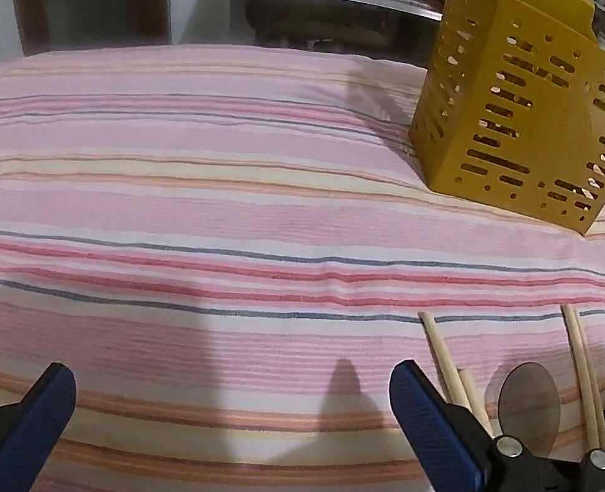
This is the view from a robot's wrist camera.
Please verify whether the lens is less than 30 centimetres from pixel (51, 232).
A) No
B) Yes
B)
Work out how far pixel (44, 223) is from the camera's viewpoint.
A) 8.4 centimetres
B) 15.4 centimetres
B)
Tell me the distance from the camera to pixel (120, 66).
A) 15.3 centimetres
B) 28.2 centimetres
B)
distance camera pixel (98, 253)
A) 3.3 centimetres
B) 15.0 centimetres
C) 32.0 centimetres
D) 7.1 centimetres
B)
Need to know if pixel (107, 474) is further from the camera than pixel (424, 325).
A) No
B) Yes
A)
